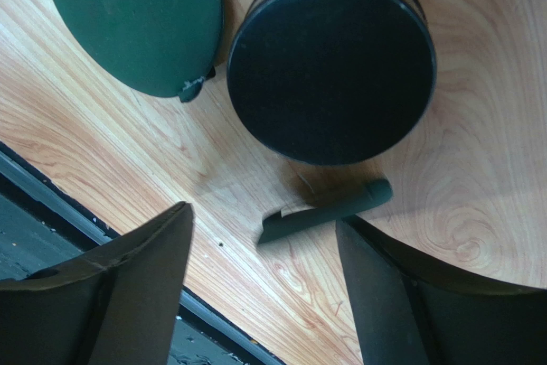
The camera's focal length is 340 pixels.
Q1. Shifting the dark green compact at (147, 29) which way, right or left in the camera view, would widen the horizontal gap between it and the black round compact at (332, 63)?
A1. Left

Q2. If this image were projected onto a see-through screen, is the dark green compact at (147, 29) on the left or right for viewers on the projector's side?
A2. Left

